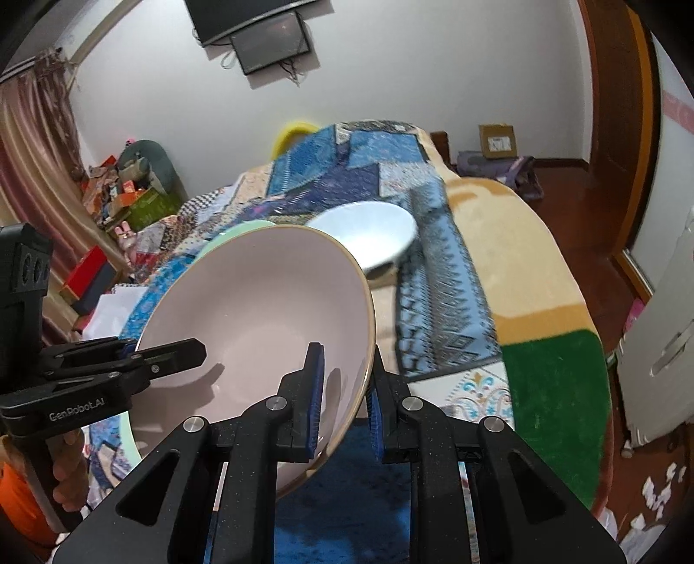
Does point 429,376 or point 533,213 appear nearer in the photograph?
point 429,376

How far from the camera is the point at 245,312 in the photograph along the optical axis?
17.8cm

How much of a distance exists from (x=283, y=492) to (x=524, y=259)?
28.2 centimetres

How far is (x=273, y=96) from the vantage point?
4.003 ft

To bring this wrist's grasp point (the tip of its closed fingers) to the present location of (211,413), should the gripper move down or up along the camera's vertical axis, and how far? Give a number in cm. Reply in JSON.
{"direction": "down", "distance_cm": 4.2}

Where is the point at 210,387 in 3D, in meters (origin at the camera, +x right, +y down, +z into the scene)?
(-0.086, 0.066, 0.156)

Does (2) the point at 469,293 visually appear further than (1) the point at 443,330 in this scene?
Yes

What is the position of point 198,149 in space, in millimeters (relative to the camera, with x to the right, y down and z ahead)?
(-928, -915, 1425)

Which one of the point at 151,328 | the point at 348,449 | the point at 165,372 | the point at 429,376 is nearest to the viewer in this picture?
the point at 165,372

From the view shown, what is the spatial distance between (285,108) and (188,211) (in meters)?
0.83

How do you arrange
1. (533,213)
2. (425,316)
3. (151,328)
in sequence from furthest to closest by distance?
(533,213) > (425,316) > (151,328)

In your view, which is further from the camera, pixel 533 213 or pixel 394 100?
pixel 394 100

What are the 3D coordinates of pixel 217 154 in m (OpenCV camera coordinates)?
(-0.789, -0.872, 1.461)

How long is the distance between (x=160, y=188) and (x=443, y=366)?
188.7cm

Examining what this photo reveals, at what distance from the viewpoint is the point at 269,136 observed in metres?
1.41

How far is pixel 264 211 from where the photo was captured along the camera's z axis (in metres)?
0.54

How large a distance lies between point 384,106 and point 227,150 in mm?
1011

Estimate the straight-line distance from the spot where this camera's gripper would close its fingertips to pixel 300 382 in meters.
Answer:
0.04

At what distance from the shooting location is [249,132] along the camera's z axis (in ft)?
4.52

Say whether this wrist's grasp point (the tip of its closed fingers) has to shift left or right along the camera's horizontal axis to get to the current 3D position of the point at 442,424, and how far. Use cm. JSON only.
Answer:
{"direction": "right", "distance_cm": 2.8}

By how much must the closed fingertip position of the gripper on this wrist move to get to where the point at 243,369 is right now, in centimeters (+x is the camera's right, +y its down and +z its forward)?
(-6.2, 1.6, 3.1)

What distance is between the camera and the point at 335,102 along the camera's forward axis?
4.121ft

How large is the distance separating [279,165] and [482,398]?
0.88 meters

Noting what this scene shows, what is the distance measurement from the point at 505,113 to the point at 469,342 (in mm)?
1782

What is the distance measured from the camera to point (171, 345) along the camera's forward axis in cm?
13.3

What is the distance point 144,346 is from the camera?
14.1 cm

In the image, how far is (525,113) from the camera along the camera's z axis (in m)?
1.14
